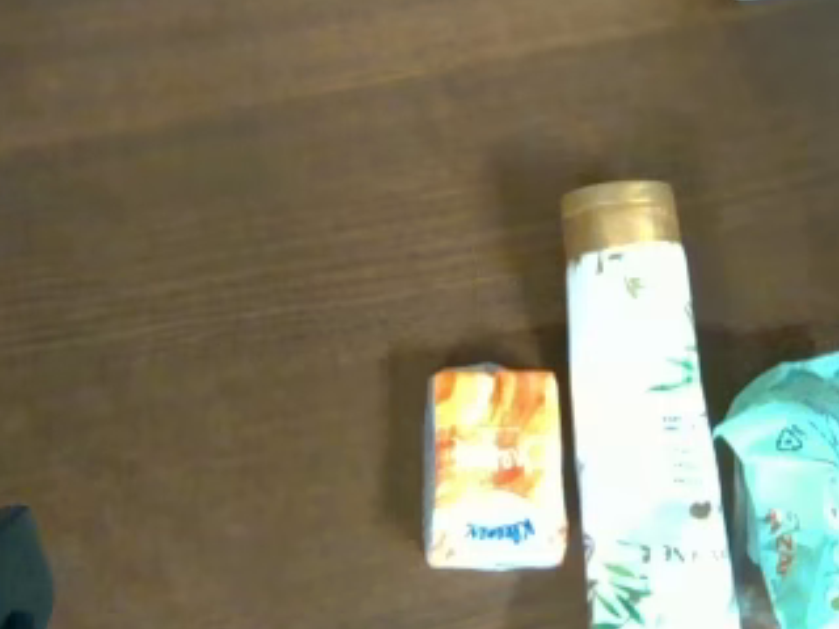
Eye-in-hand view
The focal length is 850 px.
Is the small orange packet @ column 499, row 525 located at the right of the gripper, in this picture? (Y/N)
Y
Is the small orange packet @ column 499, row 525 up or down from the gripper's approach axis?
down
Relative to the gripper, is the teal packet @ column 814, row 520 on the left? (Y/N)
N
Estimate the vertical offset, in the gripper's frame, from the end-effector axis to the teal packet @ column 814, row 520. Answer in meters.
down: 0.16
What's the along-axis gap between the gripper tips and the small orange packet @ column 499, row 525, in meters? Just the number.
0.18
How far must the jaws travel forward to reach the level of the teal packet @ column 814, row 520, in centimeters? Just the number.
17
